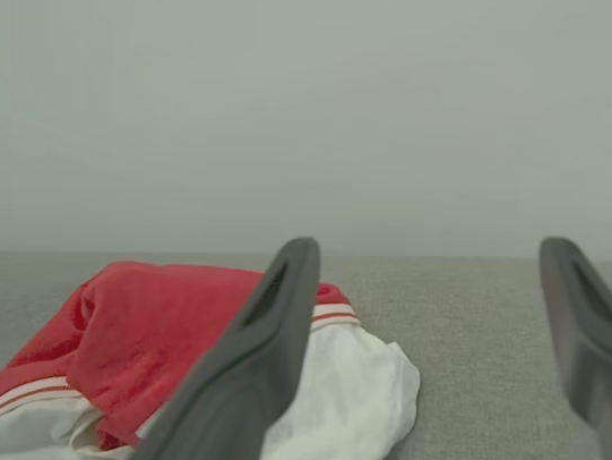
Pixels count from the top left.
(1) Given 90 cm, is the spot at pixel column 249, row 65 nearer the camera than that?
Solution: yes
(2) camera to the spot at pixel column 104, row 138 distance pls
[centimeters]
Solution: Its depth is about 78.8 cm.
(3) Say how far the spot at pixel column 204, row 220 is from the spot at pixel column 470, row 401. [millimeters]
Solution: Roughly 544 mm.
